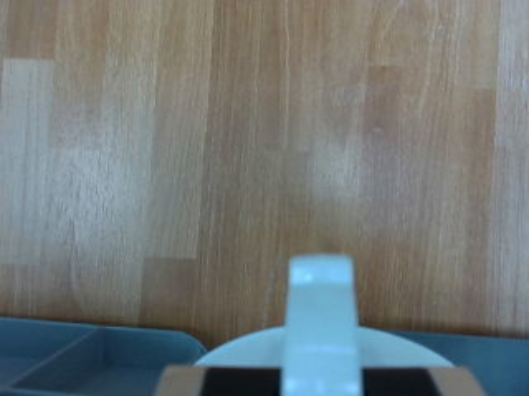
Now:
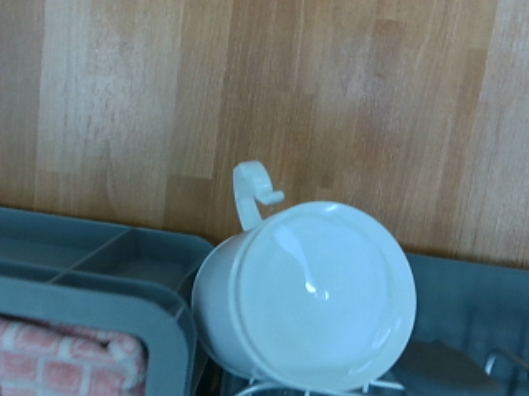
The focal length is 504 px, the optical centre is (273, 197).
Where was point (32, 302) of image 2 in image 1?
out of view
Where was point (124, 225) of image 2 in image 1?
[91, 324]
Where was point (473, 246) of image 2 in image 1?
[514, 319]
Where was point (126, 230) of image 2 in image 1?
[92, 330]
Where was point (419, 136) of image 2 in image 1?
[432, 190]
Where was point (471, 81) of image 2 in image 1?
[484, 126]
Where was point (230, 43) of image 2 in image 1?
[210, 103]
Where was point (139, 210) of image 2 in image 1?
[110, 303]
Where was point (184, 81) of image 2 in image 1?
[160, 148]
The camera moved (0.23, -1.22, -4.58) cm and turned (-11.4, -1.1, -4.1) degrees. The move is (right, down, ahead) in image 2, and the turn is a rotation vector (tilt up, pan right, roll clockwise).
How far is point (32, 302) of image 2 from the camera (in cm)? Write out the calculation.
In image 1: out of view, so can't triangulate
Depth by eye: about 19.9 cm
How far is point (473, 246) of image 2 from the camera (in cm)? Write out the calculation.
In image 1: (514, 319)
Lens distortion: small
Without the rotation = (514, 319) rotated by (11.4, 1.1, 4.1) degrees = (513, 234)
Parallax in x = 513 - 473 = 40 px
Pixels from centre = 513 - 273 = 240 px
Depth = (focal length * move right - pixels from centre * move ahead) / parallax = (504 * 0.23 - 240 * (-4.58)) / 40 = (115.92 - (-1099.2)) / 40 = 1215.12 / 40 = 30.4 cm
